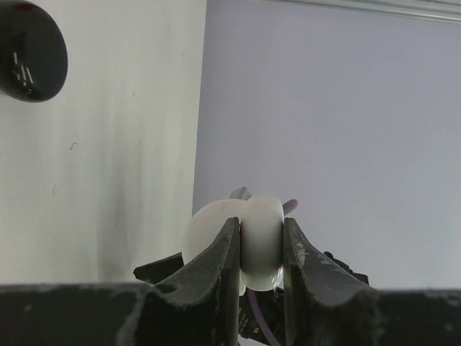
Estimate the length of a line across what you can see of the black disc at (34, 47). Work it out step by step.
Real size ≈ 4.7 cm
Edges: (34, 4), (34, 102)
Size in the image = 102 − 4 = 98 px
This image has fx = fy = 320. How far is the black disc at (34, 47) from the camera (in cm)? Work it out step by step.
Depth = focal length × real size ÷ size in the image = 320 × 4.7 ÷ 98 = 15.3 cm
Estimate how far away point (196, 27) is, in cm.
61.9
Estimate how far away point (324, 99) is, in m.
0.788
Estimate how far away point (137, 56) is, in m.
0.337
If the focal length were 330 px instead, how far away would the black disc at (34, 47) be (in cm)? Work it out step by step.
Depth = focal length × real size ÷ size in the image = 330 × 4.7 ÷ 98 = 15.8 cm
